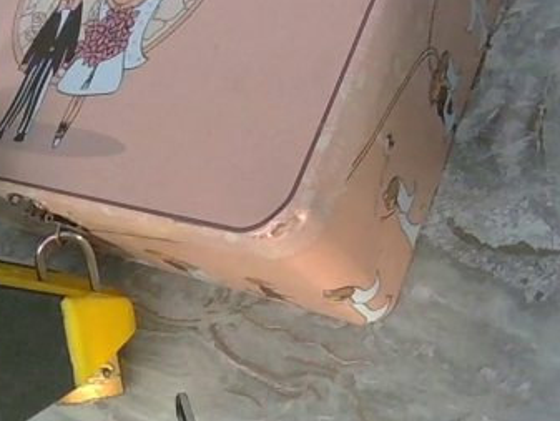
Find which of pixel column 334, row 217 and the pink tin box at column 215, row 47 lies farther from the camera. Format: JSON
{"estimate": "pink tin box at column 215, row 47"}
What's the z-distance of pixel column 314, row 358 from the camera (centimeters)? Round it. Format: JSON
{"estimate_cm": 25}
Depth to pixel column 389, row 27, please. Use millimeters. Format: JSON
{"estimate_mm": 194}
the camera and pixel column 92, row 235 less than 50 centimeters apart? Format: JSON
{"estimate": true}
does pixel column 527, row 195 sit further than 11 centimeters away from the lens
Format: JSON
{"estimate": true}
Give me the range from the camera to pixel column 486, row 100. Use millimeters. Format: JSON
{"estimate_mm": 262}
